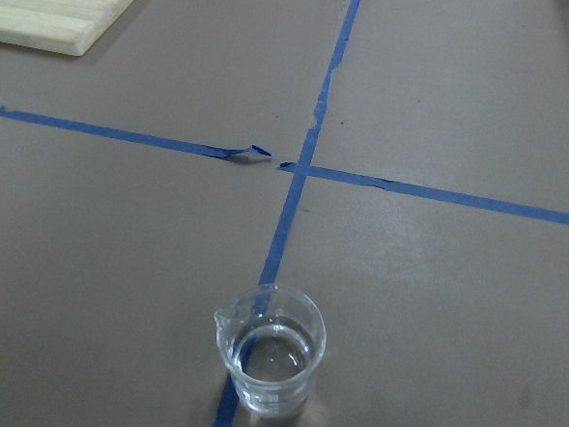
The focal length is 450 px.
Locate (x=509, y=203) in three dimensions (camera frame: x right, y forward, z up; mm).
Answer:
(163, 325, 7)

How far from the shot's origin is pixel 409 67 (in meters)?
0.417

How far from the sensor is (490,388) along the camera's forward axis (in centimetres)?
25.1

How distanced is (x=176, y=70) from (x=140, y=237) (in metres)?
0.184

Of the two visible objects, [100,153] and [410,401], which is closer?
[410,401]

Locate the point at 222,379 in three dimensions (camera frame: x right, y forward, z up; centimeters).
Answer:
(-3.5, 25.3, -9.3)

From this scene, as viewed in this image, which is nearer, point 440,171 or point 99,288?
point 99,288

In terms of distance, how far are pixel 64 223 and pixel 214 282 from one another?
12.0 centimetres

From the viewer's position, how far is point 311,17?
0.464 m

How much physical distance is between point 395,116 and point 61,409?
317 mm

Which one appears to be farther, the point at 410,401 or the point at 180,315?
the point at 180,315

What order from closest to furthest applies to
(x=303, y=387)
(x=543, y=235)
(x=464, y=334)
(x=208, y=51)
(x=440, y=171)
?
(x=303, y=387)
(x=464, y=334)
(x=543, y=235)
(x=440, y=171)
(x=208, y=51)

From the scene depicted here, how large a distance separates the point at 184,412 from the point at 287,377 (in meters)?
0.059

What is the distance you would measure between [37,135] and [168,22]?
7.26 inches

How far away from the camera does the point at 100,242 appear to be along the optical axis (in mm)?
305

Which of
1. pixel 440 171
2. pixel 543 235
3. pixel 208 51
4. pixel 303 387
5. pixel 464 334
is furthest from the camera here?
pixel 208 51

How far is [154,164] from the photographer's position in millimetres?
346

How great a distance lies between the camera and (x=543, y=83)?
15.84 inches

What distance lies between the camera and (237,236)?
308 millimetres

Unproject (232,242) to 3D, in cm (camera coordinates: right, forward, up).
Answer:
(-3.6, 30.5, -2.0)

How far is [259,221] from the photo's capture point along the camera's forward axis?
12.42 inches

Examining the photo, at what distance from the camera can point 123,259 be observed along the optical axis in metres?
0.298

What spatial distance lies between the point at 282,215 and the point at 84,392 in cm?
16.3
